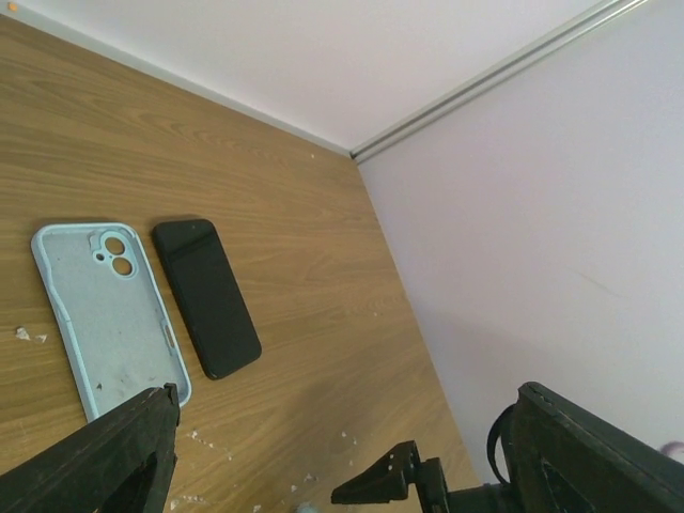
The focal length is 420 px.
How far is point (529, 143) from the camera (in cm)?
75.3
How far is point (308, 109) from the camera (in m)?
0.69
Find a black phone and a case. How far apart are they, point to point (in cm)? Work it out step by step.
Black phone: pixel (198, 271), depth: about 38.2 cm
Case: pixel (105, 299), depth: about 30.3 cm
Difference in the image plane: about 4.5 cm
Depth difference = 38.2 - 30.3 = 7.9 cm
Distance = sqrt(difference in the image plane^2 + depth difference^2) = sqrt(4.5^2 + 7.9^2) = 9.1 cm
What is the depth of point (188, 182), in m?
0.43
